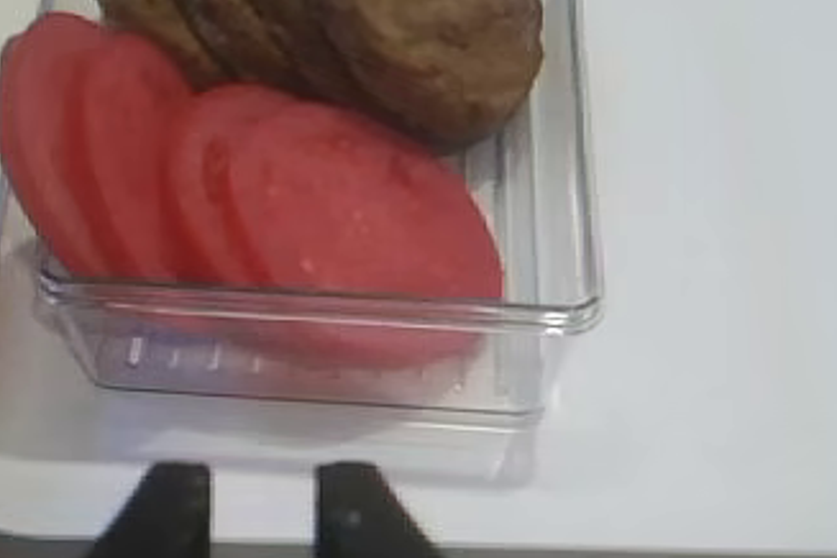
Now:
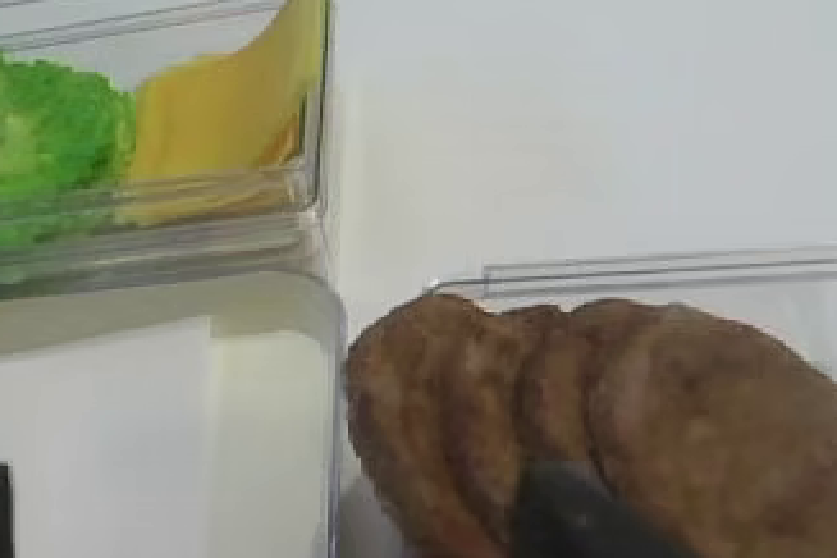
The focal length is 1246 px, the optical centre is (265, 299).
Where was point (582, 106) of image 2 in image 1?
out of view
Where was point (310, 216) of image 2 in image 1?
out of view
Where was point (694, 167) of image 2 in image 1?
out of view
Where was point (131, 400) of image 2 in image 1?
out of view
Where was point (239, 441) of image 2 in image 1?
out of view
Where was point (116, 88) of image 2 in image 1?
out of view
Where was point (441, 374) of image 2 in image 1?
out of view
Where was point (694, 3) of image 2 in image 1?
out of view
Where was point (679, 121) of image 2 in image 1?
out of view
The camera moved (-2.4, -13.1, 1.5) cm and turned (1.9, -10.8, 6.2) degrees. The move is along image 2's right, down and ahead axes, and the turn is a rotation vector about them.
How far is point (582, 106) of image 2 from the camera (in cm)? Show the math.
Match in image 1: out of view, so can't triangulate
Depth ~ 49.8 cm
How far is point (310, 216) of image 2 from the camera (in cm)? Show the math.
Match in image 1: out of view, so can't triangulate
Depth ~ 44.4 cm
